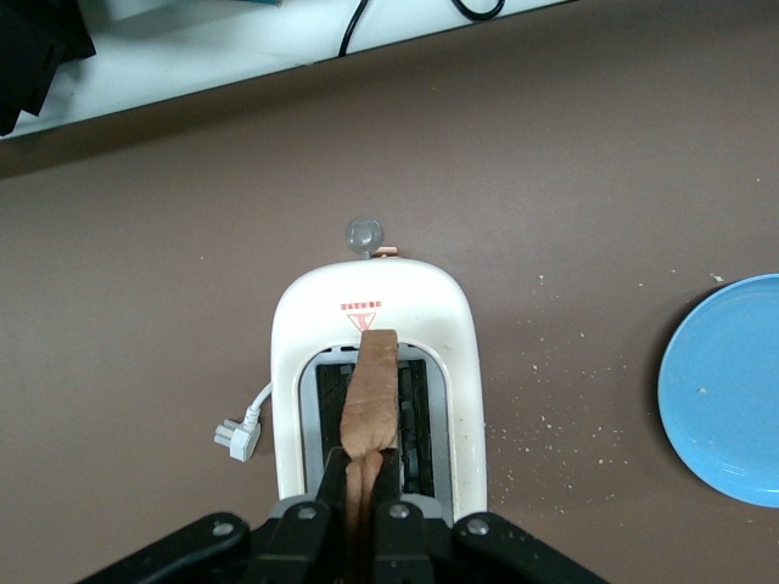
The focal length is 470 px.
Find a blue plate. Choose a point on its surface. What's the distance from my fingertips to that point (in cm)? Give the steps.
Where the fingertips would meet: at (364, 475), depth ≈ 16.4 cm
Blue plate: at (718, 389), depth ≈ 41.3 cm
Forward = object depth − fingertip depth = 41.3 − 16.4 = 24.9 cm
Right of the fingertips ≈ 29.8 cm
Down from the fingertips ≈ 2.0 cm
Total distance = √(forward² + right² + down²) = √(24.9² + 29.8² + 2.0²) = 38.9 cm
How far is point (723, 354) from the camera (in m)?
0.41
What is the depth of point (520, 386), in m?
0.43
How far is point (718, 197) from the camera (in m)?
0.42
